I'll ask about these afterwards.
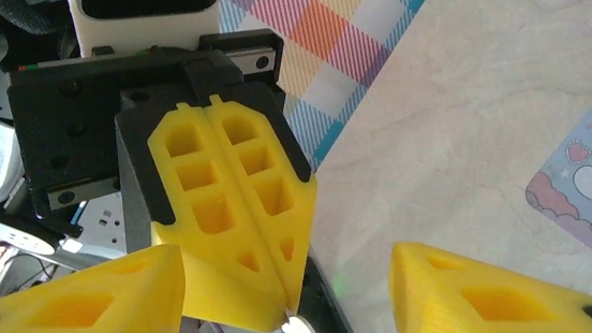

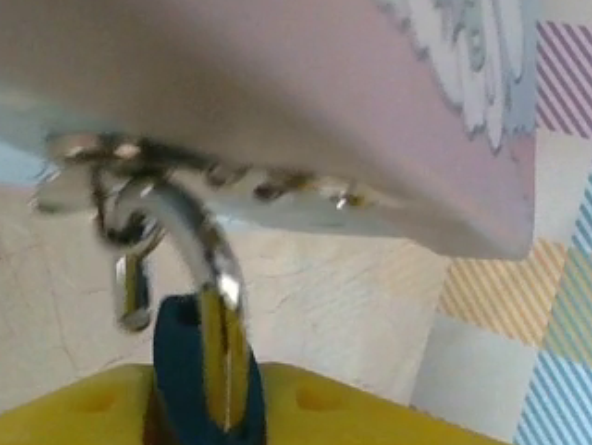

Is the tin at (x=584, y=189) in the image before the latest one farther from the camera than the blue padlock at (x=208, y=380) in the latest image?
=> yes
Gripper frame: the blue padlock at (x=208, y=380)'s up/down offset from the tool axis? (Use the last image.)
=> up: 1.5 centimetres
